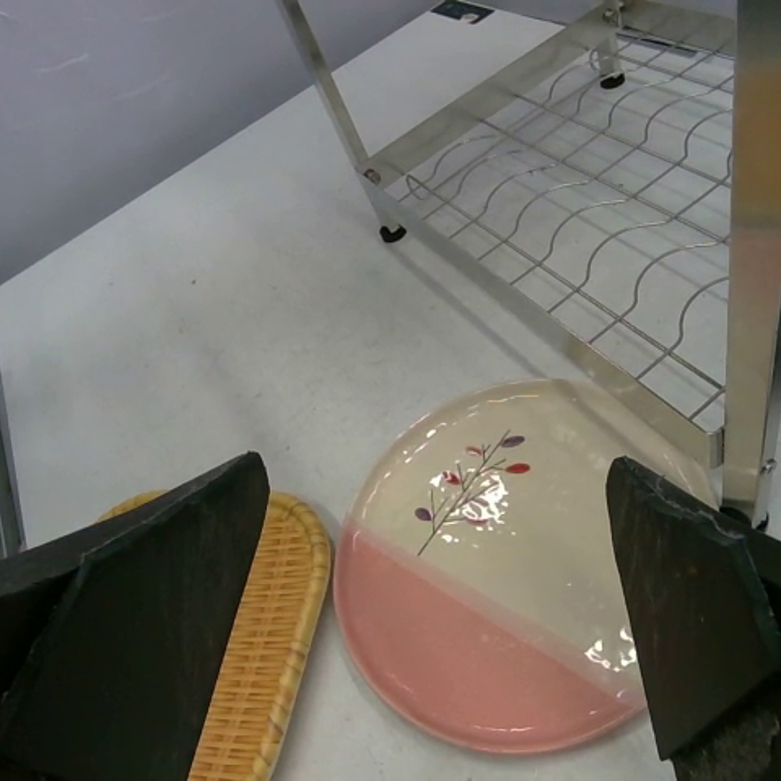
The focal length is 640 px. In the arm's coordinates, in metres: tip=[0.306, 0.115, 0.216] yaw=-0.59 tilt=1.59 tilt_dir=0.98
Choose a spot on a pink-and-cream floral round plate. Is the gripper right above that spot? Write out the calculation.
Pink-and-cream floral round plate: pixel (482, 606)
Going straight down, the gripper lands at: (567, 699)
Offset right in the image ≈ -0.040 m
Offset up in the image ≈ 0.049 m
Image right, in the arm's axes = (cos(yaw), sin(yaw)) = (cos(-0.59), sin(-0.59)) = (0.831, -0.556)
Image up, in the arm's axes = (-sin(yaw), cos(yaw)) = (0.556, 0.831)
Move = offset right × image right + offset up × image up = -0.040 × (0.831, -0.556) + 0.049 × (0.556, 0.831) = (-0.006, 0.063) m
Target = tip + move = (0.306, 0.115) + (-0.006, 0.063) = (0.300, 0.178) m
Length of the move = √((-0.006)² + 0.063²) = 0.063 m
Lined up (within 0.02 m)? 0.063 ≥ 0.02, so no
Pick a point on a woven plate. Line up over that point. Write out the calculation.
Woven plate: pixel (264, 659)
Going straight down, the gripper lands at: (567, 699)
Offset right in the image ≈ -0.161 m
Offset up in the image ≈ 0.030 m
Image right, in the arm's axes = (cos(yaw), sin(yaw)) = (cos(-0.59), sin(-0.59)) = (0.831, -0.556)
Image up, in the arm's axes = (-sin(yaw), cos(yaw)) = (0.556, 0.831)
Move = offset right × image right + offset up × image up = -0.161 × (0.831, -0.556) + 0.030 × (0.556, 0.831) = (-0.117, 0.114) m
Target = tip + move = (0.306, 0.115) + (-0.117, 0.114) = (0.189, 0.229) m
Length of the move = √((-0.117)² + 0.114²) = 0.163 m
Lined up before moving (within 0.02 m)? 0.163 ≥ 0.02, so no
